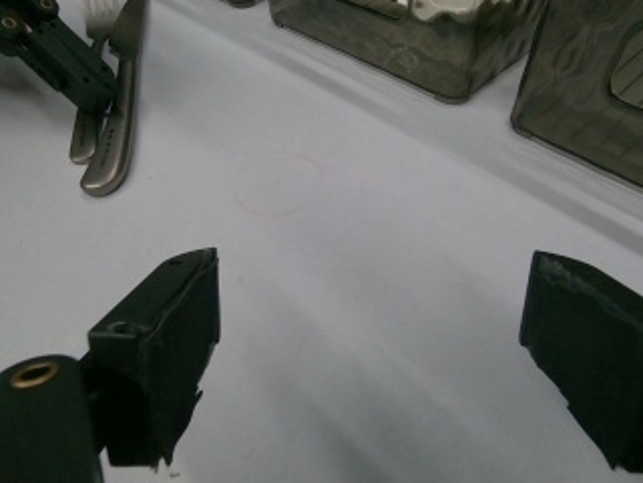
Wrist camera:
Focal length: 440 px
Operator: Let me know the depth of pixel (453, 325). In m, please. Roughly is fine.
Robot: about 0.14 m
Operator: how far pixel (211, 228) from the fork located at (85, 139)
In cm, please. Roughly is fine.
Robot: about 9 cm
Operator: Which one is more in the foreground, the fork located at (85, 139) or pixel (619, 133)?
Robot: pixel (619, 133)
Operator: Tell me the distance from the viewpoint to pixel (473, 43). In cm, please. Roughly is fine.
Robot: about 19 cm
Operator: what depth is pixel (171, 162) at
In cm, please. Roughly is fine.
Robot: about 20 cm
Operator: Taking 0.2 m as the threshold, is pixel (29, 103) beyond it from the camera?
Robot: yes
